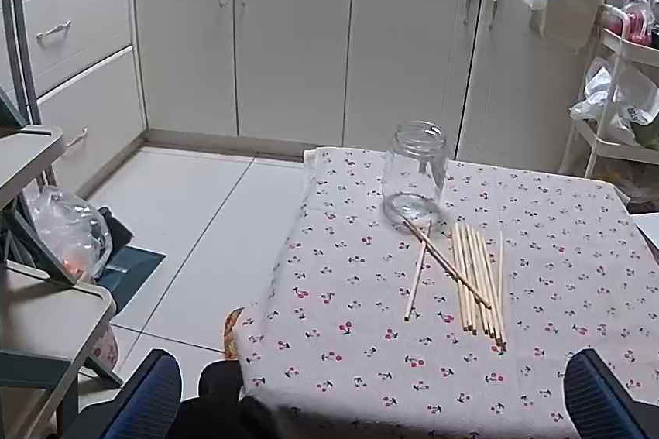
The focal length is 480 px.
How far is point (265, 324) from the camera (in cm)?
49.5
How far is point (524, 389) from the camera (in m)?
0.451
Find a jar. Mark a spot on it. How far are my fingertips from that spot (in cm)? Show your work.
Where the fingertips would meet: at (368, 345), depth ≈ 13.1 cm
Jar: at (413, 176), depth ≈ 67.3 cm
Ahead = object depth - fingertip depth = 67.3 - 13.1 = 54.2 cm
Right of the fingertips ≈ 6.3 cm
Down from the fingertips ≈ -9.9 cm
Straight-line distance = √(ahead² + right² + down²) = √(54.2² + 6.3² + (-9.9)²) = 55.5 cm
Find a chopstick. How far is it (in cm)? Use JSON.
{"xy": [427, 224], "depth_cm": 69.9}
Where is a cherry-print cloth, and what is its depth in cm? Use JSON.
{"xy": [371, 396], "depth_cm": 43.1}
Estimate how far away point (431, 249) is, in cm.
64.8
